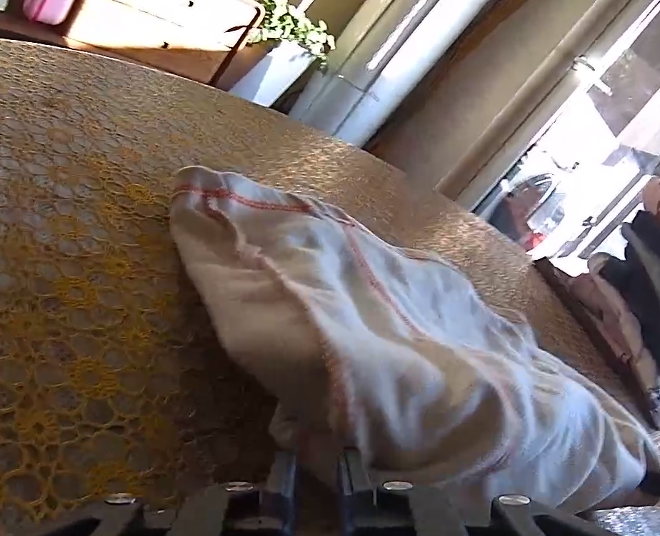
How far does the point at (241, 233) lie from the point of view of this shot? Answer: The point at (241, 233) sits about 29.0 centimeters away.
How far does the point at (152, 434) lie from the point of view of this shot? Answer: The point at (152, 434) sits about 18.3 centimeters away.
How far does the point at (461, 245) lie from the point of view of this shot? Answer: The point at (461, 245) sits about 67.5 centimeters away.
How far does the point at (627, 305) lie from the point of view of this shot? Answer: The point at (627, 305) sits about 79.6 centimeters away.
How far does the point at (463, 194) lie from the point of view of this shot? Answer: The point at (463, 194) sits about 195.6 centimeters away.
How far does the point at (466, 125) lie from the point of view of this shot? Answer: The point at (466, 125) sits about 190.4 centimeters away.
